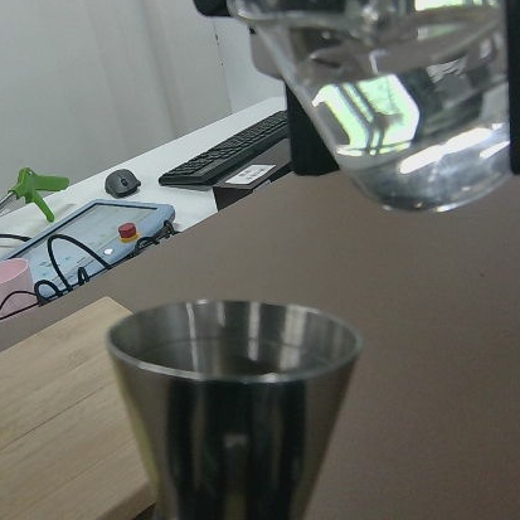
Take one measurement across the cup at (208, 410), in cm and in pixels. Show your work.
Physical size ≈ 4.3 cm
Edges: (127, 410), (336, 410)
Apparent size = 336 - 127 = 209 px
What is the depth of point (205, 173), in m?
1.147
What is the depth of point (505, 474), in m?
0.325
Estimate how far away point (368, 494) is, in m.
0.334
